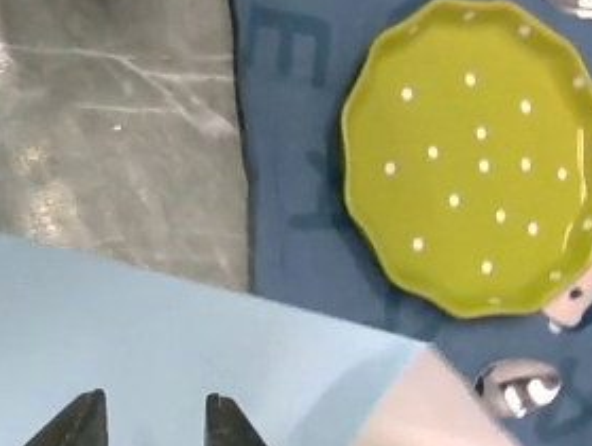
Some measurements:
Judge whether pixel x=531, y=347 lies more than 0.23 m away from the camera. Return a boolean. true
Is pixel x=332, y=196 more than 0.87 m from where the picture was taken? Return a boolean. false
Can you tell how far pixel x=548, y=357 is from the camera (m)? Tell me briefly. I'd say 0.556 m.
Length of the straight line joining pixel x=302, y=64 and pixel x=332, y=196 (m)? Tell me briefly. ~0.079 m
